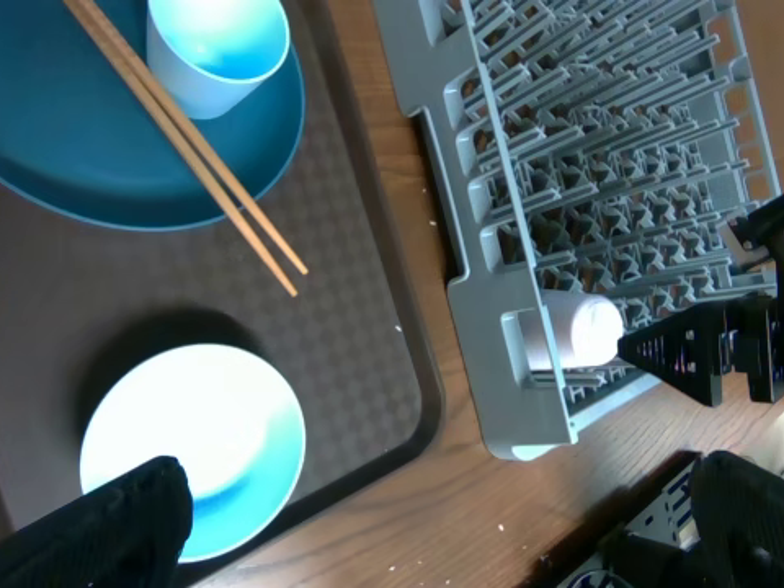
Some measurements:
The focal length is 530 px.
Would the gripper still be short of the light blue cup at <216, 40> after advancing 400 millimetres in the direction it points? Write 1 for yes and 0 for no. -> 0
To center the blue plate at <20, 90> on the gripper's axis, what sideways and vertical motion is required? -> Left: 24.2 centimetres; up: 4.4 centimetres
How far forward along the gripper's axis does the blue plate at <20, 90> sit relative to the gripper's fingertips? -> About 25.5 centimetres
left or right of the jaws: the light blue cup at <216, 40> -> Left
